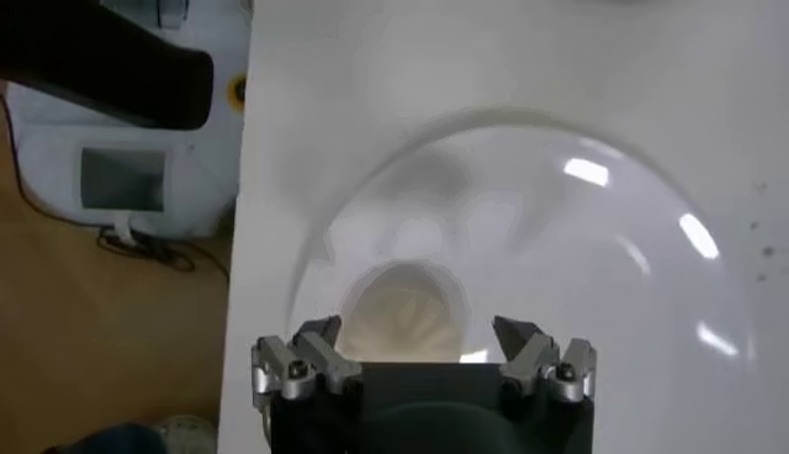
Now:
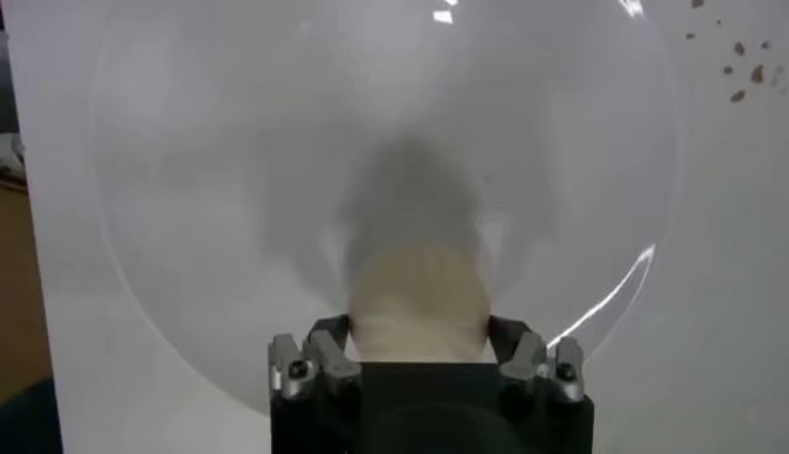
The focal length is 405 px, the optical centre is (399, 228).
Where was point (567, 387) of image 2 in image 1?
on the gripper
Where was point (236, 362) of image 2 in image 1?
out of view
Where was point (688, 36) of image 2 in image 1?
[762, 276]
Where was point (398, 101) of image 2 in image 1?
[521, 305]
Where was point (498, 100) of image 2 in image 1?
[601, 313]
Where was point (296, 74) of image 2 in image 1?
[445, 276]
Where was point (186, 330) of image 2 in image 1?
out of view
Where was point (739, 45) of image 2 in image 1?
out of view
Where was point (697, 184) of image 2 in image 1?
[772, 403]
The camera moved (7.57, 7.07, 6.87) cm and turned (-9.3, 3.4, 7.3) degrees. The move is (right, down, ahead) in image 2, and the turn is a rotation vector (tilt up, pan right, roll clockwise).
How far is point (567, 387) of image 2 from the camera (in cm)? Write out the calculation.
In image 1: it moves with the camera, so can't triangulate
Estimated depth: about 14.7 cm
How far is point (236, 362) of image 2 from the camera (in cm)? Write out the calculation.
In image 1: out of view, so can't triangulate
Estimated depth: about 22.9 cm
